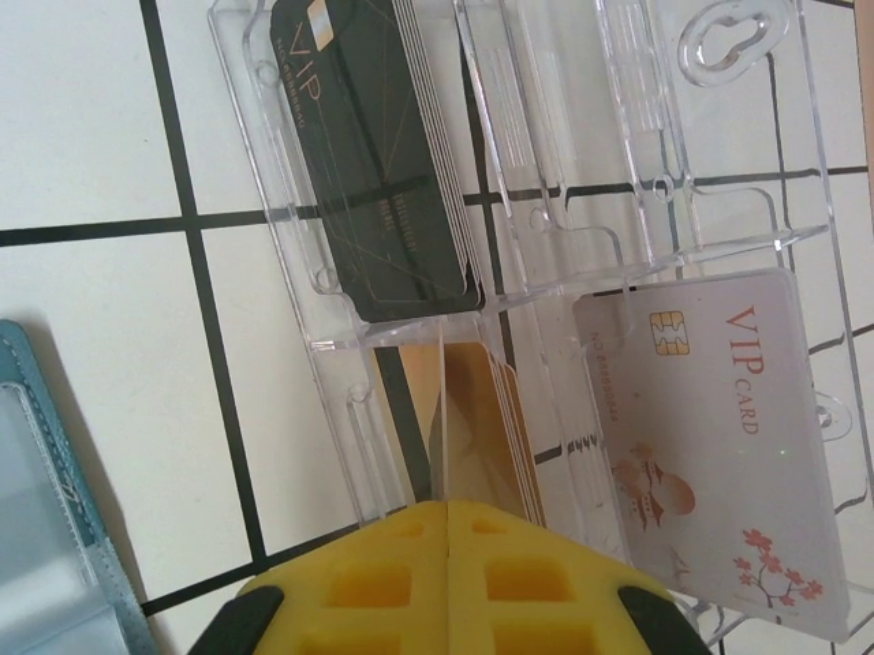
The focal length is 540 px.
[INFO] the black card at x=369, y=165 z-depth: 5.5 inches
[INFO] the black card at x=369, y=165 lateral displacement: left by 0.8 inches
